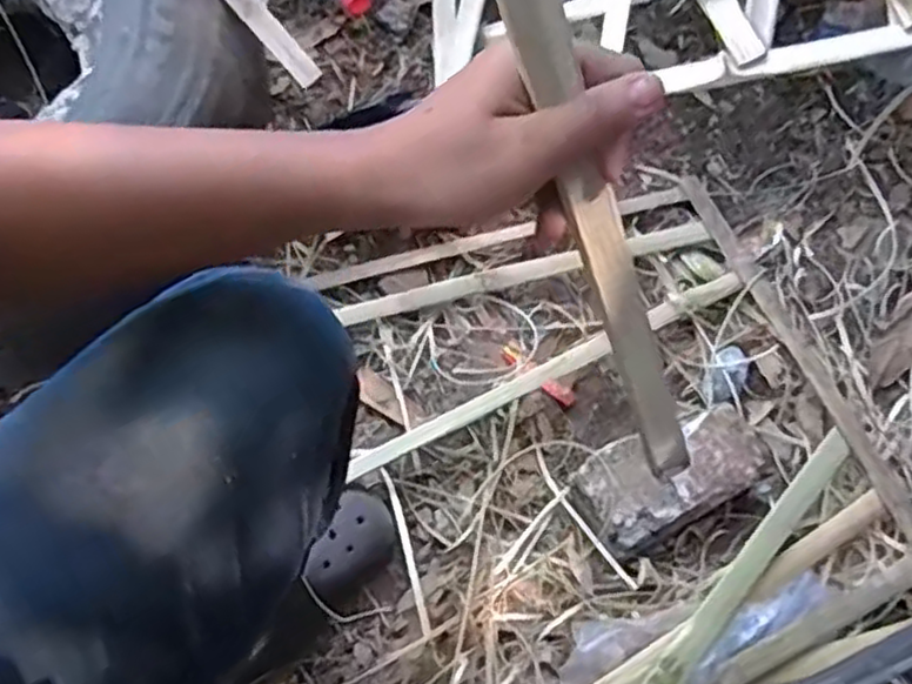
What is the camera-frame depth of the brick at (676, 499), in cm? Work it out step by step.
Edges: (586, 522), (746, 422)
Physical span across the view ≈ 17.6 cm
Span in the image = sqrt((746 - 586)^2 + (522 - 422)^2) = 189 px
Focal length ≈ 800 px
Depth = focal length * physical span / span in the image = 800 * 17.6 / 189 = 74.5 cm
